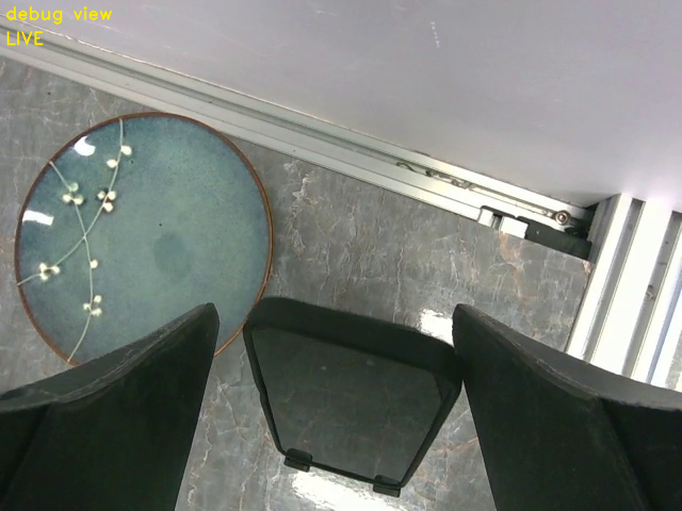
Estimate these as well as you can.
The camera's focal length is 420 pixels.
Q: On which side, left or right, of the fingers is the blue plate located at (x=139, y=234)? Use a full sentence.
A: Relative to the end effector, the blue plate located at (x=139, y=234) falls on the left.
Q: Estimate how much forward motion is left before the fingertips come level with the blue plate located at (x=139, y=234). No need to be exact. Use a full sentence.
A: The remaining forward travel before the fingers are even with the blue plate located at (x=139, y=234) is 16 centimeters.
